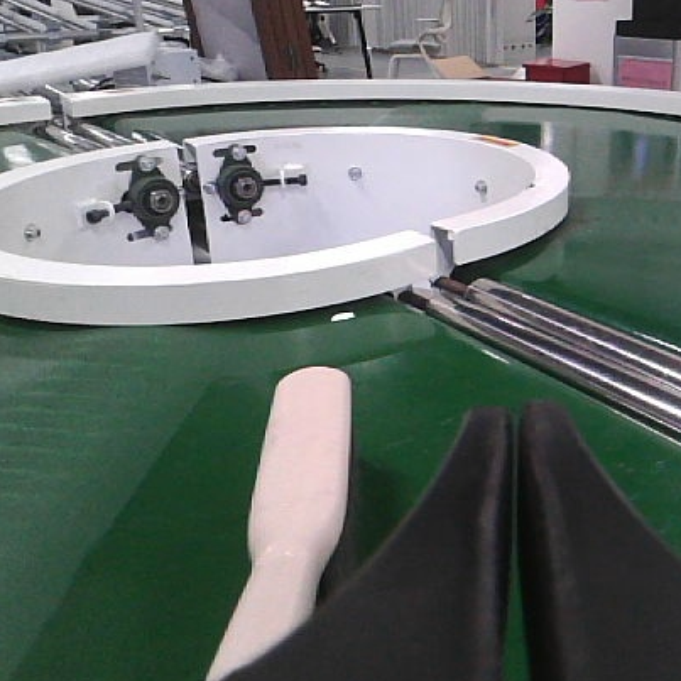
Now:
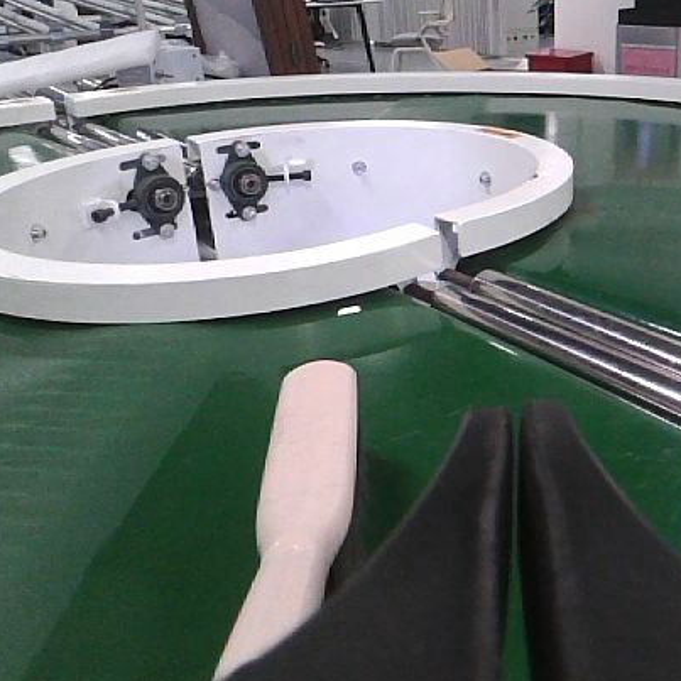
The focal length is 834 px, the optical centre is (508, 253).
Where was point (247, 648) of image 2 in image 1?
[239, 653]
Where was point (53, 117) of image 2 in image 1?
[49, 116]
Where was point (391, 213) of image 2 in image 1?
[386, 220]
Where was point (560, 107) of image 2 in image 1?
[556, 117]
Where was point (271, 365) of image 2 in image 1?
[264, 370]
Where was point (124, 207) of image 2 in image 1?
[118, 208]
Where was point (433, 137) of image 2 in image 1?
[430, 145]
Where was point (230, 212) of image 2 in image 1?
[225, 215]
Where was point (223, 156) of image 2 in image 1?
[219, 159]
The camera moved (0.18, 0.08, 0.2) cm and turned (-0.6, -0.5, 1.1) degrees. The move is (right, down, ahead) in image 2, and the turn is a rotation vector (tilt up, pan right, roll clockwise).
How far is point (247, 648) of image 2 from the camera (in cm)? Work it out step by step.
Match in image 1: (239, 653)
Lens distortion: small
With the camera's turn undone = (239, 653) rotated by (0.6, 0.5, -1.1) degrees = (256, 646)
Shift in x = 256 - 247 = 9 px, too small to triangulate
Depth ≈ 24.4 cm
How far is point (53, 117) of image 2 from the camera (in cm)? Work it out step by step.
Match in image 1: (49, 116)
Lens distortion: small
With the camera's turn undone = (49, 116) rotated by (0.6, 0.5, -1.1) degrees = (55, 116)
Shift in x = 55 - 53 = 2 px, too small to triangulate
Depth ≈ 142.0 cm
